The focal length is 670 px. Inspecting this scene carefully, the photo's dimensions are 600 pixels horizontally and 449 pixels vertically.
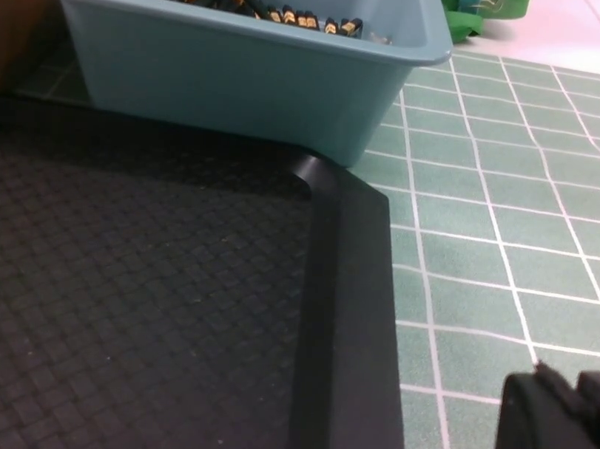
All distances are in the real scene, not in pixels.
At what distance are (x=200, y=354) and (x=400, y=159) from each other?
230mm

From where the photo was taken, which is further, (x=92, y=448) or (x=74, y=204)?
(x=74, y=204)

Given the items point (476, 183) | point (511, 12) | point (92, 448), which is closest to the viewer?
point (92, 448)

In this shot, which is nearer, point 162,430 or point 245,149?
point 162,430

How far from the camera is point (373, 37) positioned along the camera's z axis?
50.9cm

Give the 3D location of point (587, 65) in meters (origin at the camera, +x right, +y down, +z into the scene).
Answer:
(0.277, -0.154, 0.651)

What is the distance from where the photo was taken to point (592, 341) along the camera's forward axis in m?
0.33

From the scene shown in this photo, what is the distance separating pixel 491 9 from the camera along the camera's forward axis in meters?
0.68

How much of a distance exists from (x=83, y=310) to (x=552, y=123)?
390 millimetres

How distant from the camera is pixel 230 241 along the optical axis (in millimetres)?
326

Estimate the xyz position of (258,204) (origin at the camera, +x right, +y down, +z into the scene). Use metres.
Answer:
(-0.022, -0.011, 0.352)

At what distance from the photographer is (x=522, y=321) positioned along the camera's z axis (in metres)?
0.33

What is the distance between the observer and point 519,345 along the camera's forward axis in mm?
317

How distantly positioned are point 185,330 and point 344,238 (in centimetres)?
7.9

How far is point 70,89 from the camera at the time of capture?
1.392ft

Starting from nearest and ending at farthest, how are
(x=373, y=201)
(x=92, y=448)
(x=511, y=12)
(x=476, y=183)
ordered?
(x=92, y=448) → (x=373, y=201) → (x=476, y=183) → (x=511, y=12)

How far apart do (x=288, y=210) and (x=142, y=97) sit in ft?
0.36

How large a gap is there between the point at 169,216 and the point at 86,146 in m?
0.08

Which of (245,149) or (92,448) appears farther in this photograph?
(245,149)

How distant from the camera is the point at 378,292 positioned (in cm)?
27.1

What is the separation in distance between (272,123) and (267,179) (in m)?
0.04

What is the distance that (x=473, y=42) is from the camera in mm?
654

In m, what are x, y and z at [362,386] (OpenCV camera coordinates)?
(0.022, 0.057, 0.233)
